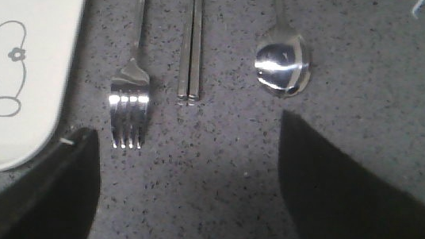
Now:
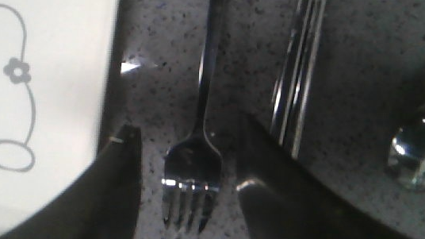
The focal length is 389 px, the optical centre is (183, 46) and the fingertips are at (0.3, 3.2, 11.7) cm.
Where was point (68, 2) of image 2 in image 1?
[53, 15]
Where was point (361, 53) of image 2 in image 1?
[229, 24]
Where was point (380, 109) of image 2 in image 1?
[248, 52]
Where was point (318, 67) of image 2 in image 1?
[205, 33]
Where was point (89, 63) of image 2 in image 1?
[63, 44]
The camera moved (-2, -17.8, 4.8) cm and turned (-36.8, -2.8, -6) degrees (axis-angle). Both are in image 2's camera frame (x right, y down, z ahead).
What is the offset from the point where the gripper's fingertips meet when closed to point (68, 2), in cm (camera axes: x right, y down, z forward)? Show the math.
Match in image 1: (53, 15)
Lens distortion: small
With the camera's turn undone = (53, 15) rotated by (36.8, 2.8, 6) degrees = (56, -312)
Shift in y = -312 - 2 = -314 px
Pixels from centre = -312 - 46 = -358 px
Depth = (focal length × move down - pixels from centre × move ahead) / shift = (389 × (-17.8) - (-358) × 4.8) / (-314) = (-6924.2 - (-1718.4)) / (-314) = -5205.8 / (-314) = 16.6 cm
Right of the camera = (x - centre x) × depth / focal length = (68 - 183) × 16.6 / 389 = -4.9 cm
Down from the camera = (y - centre y) × depth / focal length = (2 - 46) × 16.6 / 389 = -1.9 cm
Offset = (right, down, depth) - fingertips = (-4.9, -1.9, 16.6) - (0.3, 3.2, 11.7) = (-5.2, -5.1, 4.9) cm
Would closing now pinch that exact spot? no
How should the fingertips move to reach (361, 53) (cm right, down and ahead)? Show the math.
Match in image 1: (229, 24)
Lens distortion: small
With the camera's turn undone = (229, 24) rotated by (36.8, 2.8, 6) degrees = (285, -273)
Shift in y = -273 - 53 = -326 px
Pixels from centre = -273 - 46 = -319 px
Depth = (focal length × move down - pixels from centre × move ahead) / shift = (389 × (-17.8) - (-319) × 4.8) / (-326) = (-6924.2 - (-1531.2)) / (-326) = -5393 / (-326) = 16.5 cm
Right of the camera = (x - centre x) × depth / focal length = (361 - 183) × 16.5 / 389 = 7.6 cm
Down from the camera = (y - centre y) × depth / focal length = (53 - 46) × 16.5 / 389 = 0.3 cm
Offset = (right, down, depth) - fingertips = (7.6, 0.3, 16.5) - (0.3, 3.2, 11.7) = (7.3, -2.9, 4.8) cm
Would closing now pinch that exact spot? no
